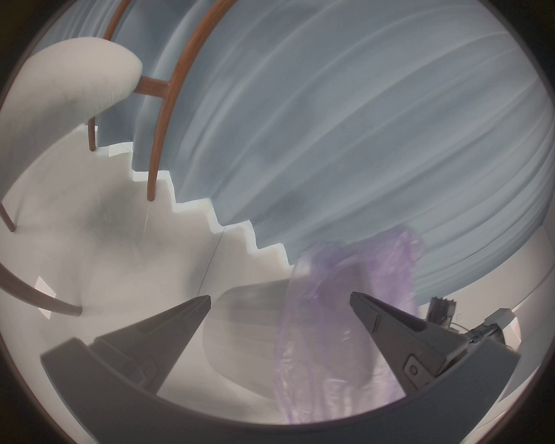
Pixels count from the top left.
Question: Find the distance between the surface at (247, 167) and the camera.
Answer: approx. 432 millimeters

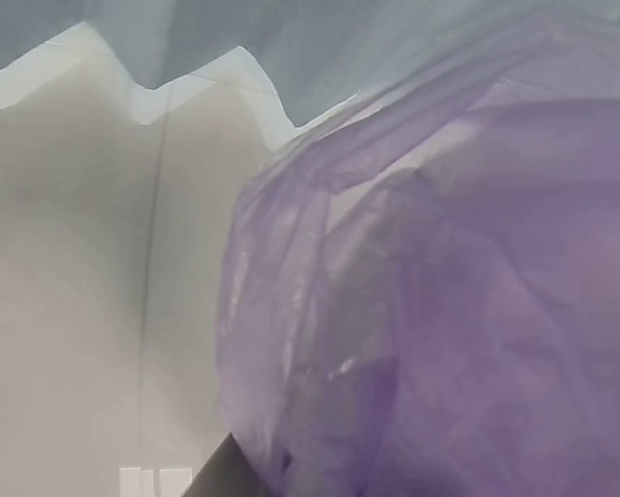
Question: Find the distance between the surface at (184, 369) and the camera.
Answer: approx. 370 millimeters

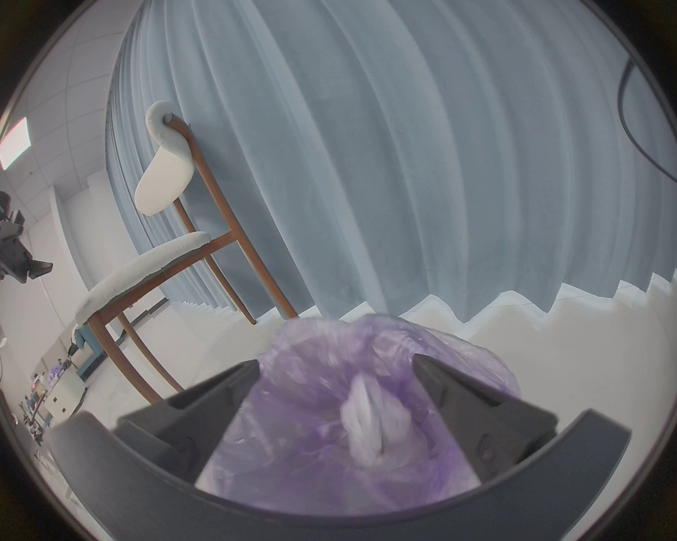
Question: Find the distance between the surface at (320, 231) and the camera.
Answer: approx. 449 millimeters

